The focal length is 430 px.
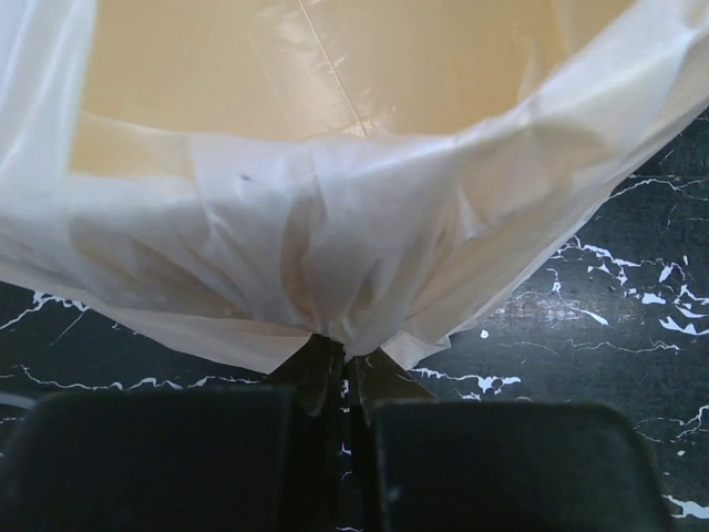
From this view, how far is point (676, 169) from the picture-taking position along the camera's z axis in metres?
0.295

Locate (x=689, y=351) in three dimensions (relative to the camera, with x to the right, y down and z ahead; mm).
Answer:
(210, 52, 269)

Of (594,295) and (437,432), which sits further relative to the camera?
(594,295)

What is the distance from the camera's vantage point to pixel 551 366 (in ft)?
0.895

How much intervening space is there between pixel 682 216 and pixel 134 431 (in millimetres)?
352

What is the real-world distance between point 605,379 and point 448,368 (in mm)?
98

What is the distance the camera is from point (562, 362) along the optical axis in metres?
0.273

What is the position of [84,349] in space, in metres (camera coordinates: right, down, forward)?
(-0.189, 0.055, 0.297)

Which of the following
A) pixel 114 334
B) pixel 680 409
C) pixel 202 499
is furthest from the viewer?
pixel 114 334

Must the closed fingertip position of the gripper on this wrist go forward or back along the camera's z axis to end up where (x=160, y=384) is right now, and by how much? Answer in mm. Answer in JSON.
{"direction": "forward", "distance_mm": 139}

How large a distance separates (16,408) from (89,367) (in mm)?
55

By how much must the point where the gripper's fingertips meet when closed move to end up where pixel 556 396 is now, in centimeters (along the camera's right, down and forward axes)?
(12.7, 6.0, 11.9)

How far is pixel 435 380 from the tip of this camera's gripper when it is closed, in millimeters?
147

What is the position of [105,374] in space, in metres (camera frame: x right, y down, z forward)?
(-0.171, 0.071, 0.293)

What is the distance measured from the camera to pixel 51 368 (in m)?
0.296

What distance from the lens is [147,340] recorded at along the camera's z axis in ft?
0.972

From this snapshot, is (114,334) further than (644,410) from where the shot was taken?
Yes

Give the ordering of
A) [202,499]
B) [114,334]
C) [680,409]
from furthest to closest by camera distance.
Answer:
[114,334] > [680,409] > [202,499]

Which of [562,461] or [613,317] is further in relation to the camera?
[613,317]

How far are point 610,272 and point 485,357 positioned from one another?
3.99 inches

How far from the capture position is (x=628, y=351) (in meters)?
0.271

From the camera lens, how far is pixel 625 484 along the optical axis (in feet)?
0.098

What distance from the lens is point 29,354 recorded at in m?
0.300

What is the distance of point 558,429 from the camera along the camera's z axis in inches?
1.28

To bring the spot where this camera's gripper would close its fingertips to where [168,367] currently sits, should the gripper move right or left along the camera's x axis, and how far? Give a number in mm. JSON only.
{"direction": "left", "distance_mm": 125}

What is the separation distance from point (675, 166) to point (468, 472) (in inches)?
13.83
